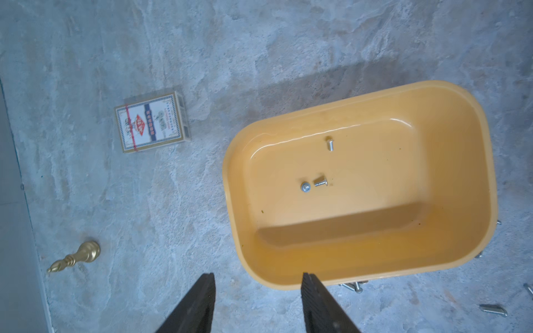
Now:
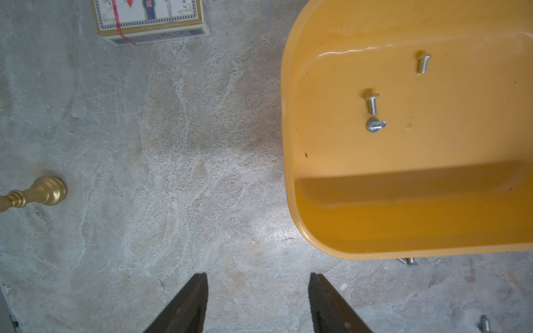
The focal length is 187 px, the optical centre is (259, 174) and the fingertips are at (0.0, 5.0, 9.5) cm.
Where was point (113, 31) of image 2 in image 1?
[131, 150]
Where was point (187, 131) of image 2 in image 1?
[180, 202]
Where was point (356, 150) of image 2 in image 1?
[297, 205]
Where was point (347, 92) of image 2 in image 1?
[283, 167]
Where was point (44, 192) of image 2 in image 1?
[86, 253]
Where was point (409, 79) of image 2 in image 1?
[324, 154]
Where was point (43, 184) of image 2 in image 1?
[85, 247]
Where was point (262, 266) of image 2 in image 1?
[241, 300]
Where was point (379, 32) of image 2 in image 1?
[296, 131]
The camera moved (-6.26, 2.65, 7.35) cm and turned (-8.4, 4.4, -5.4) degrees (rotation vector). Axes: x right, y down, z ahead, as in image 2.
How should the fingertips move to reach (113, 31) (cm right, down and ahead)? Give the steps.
Same point in image 1: (131, 150)
Lens distortion: small, but non-square pixels can throw off triangulation
Estimated depth ≈ 14.9 cm
Right of the camera ≈ -11.7 cm
Down from the camera ≈ -10.7 cm
From the fingertips = (right, down, depth) − fingertips = (-11.7, -10.7, 14.9) − (0.0, 5.0, 9.5) = (-11.7, -15.7, 5.4) cm
Between the fingers? no
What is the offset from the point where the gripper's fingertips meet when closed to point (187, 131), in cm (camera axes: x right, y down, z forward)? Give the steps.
Same point in image 1: (180, 202)
Lens distortion: small, but non-square pixels can throw off triangulation
Estimated depth ≈ 18.1 cm
Right of the camera ≈ -7.0 cm
Down from the camera ≈ -3.9 cm
From the fingertips = (right, down, depth) − fingertips = (-7.0, -3.9, 18.1) − (0.0, 5.0, 9.5) = (-7.0, -8.9, 8.6) cm
Between the fingers? no
